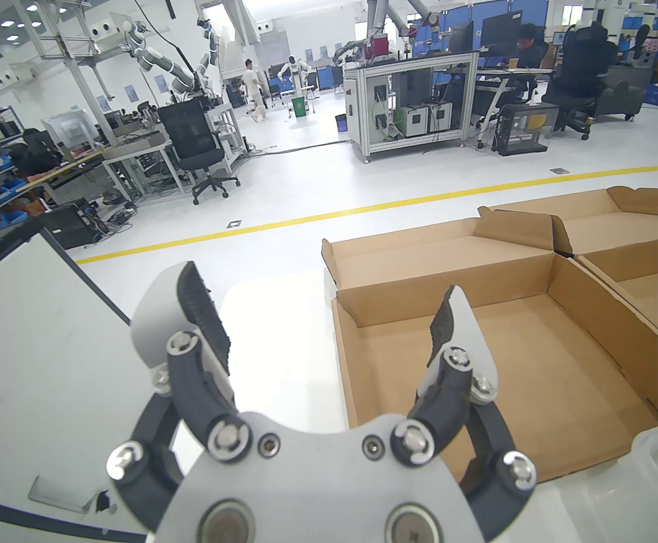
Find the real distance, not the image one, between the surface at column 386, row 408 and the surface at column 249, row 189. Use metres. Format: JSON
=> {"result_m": 3.1}
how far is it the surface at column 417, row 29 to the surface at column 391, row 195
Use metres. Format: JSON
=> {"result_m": 2.2}
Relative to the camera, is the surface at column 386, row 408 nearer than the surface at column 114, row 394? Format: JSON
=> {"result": true}
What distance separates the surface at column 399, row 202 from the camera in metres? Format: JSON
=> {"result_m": 2.1}
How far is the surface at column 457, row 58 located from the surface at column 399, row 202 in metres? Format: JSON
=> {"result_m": 1.7}
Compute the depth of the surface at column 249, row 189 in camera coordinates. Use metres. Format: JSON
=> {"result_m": 3.0}
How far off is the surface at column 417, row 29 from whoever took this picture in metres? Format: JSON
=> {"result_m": 2.6}
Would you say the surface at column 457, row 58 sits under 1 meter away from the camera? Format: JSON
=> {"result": false}
